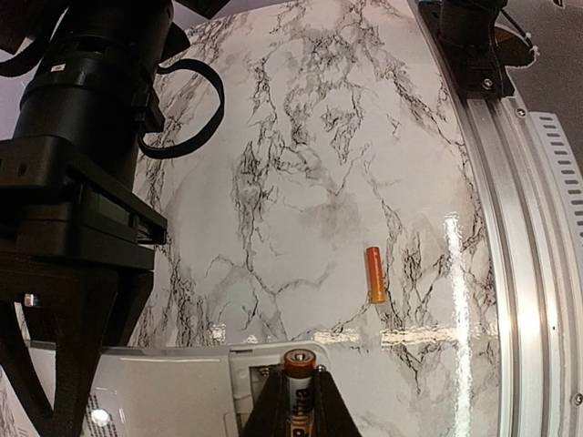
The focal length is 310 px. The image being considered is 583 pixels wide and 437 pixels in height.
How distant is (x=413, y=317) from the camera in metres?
0.213

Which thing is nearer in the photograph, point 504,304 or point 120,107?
point 120,107

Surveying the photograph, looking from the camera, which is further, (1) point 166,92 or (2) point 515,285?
(1) point 166,92

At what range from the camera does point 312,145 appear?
290 mm

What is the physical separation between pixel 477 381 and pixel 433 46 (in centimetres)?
35.8

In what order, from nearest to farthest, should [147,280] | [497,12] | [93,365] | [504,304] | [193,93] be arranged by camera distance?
[93,365] < [147,280] < [504,304] < [497,12] < [193,93]

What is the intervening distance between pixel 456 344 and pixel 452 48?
30.8 cm

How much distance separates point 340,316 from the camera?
227mm

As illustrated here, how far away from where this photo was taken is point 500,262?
21.0 cm

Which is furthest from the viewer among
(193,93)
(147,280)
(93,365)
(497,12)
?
(193,93)

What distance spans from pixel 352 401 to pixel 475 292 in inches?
4.93

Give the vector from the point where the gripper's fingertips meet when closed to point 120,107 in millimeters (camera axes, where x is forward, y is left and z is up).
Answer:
(3, 67, 96)

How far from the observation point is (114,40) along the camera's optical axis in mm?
88

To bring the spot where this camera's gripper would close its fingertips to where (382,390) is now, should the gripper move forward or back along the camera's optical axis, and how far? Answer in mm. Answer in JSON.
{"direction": "forward", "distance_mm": 106}

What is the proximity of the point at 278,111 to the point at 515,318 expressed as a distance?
300mm

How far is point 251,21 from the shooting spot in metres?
0.408

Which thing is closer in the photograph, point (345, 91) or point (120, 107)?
point (120, 107)

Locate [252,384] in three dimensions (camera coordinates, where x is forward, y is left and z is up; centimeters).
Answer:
(9.2, 1.5, -5.3)

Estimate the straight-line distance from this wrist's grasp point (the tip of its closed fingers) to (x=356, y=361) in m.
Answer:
0.135

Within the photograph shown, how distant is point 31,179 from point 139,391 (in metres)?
0.075

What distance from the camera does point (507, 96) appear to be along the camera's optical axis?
0.256 meters

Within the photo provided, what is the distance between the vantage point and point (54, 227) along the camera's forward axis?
0.199ft

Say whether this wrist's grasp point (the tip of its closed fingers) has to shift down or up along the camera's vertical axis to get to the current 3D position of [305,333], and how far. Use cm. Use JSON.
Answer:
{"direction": "down", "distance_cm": 3.1}

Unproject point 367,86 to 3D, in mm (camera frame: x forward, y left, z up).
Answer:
(304, -76, 149)

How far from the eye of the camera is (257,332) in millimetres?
237

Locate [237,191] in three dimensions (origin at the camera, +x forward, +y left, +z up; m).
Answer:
(0.290, 0.057, 0.032)

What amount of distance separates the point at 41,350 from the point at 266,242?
0.197 meters
